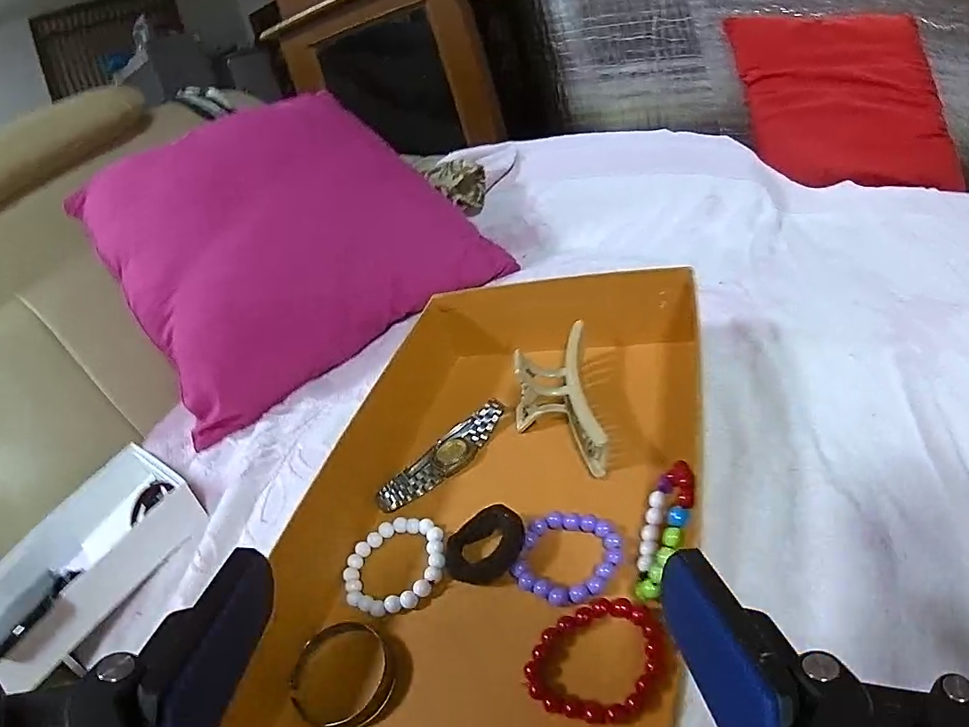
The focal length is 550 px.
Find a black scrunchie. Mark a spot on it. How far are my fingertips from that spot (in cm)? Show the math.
Where the fingertips would meet: at (460, 549), depth ≈ 13.1 cm
Black scrunchie: at (484, 545), depth ≈ 29.3 cm
Forward = object depth − fingertip depth = 29.3 − 13.1 = 16.2 cm
Right of the fingertips ≈ 1.3 cm
Down from the fingertips ≈ 4.1 cm
Total distance = √(forward² + right² + down²) = √(16.2² + 1.3² + 4.1²) = 16.8 cm
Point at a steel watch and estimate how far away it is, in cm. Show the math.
Pixel: (442, 456)
Edges: (382, 510), (505, 408)
Size in pixels = √((505 − 382)² + (510 − 408)²) = 160 px
True size ≈ 10.5 cm
Distance = focal length × true size / size in pixels = 550 × 10.5 / 160 = 36.1 cm
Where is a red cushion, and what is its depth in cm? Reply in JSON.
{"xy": [847, 100], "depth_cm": 63.8}
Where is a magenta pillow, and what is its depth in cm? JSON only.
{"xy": [278, 251], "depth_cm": 48.3}
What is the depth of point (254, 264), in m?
0.471
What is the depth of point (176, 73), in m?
3.290
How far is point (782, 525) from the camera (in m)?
0.241
